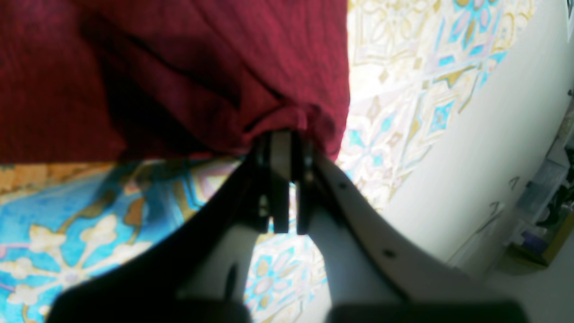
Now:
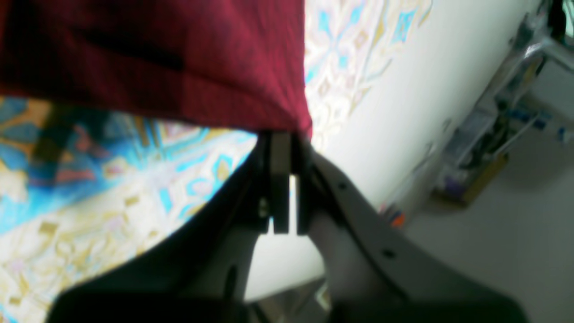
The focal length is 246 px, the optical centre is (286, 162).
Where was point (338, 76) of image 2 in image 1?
[374, 172]
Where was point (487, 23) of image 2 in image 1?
[547, 82]
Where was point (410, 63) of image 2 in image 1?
[454, 141]
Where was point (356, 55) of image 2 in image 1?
[391, 152]
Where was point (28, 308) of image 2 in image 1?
out of view
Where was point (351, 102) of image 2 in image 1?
[391, 188]
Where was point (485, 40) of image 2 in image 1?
[548, 96]
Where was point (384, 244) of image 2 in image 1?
on the gripper
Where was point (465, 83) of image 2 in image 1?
[530, 139]
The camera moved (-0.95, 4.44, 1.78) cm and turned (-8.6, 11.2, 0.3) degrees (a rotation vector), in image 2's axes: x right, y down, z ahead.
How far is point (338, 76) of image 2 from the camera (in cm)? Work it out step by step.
Same point in image 1: (374, 172)
Lens distortion: small
Without the rotation = (374, 172) rotated by (8.6, -11.2, -0.3) degrees = (323, 135)
Shift in y = 135 − 76 = 59 px
Pixels from centre = 135 − 162 = -27 px
Depth = (focal length × move down − pixels from centre × move ahead) ÷ shift = (246 × 4.44 − (-27) × 1.78) ÷ 59 = (1092.24 − (-48.06)) ÷ 59 = 1140.3 ÷ 59 = 19.3 cm
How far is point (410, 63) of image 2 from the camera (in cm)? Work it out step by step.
Same point in image 1: (454, 141)
Lens distortion: small
Without the rotation = (454, 141) rotated by (8.6, -11.2, -0.3) degrees = (394, 106)
Shift in y = 106 − 63 = 43 px
Pixels from centre = 106 − 162 = -56 px
Depth = (focal length × move down − pixels from centre × move ahead) ÷ shift = (246 × 4.44 − (-56) × 1.78) ÷ 43 = (1092.24 − (-99.68)) ÷ 43 = 1191.92 ÷ 43 = 27.7 cm
